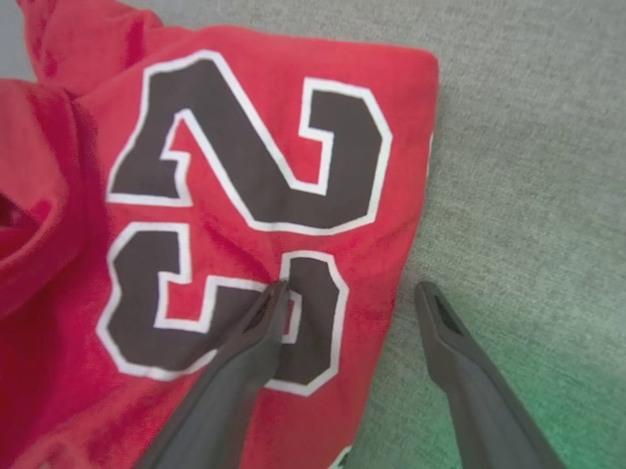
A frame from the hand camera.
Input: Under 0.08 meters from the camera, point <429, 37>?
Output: No.
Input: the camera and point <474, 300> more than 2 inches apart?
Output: Yes.
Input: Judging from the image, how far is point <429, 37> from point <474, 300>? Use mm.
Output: 96 millimeters.
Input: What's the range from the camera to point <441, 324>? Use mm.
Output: 81 millimeters.
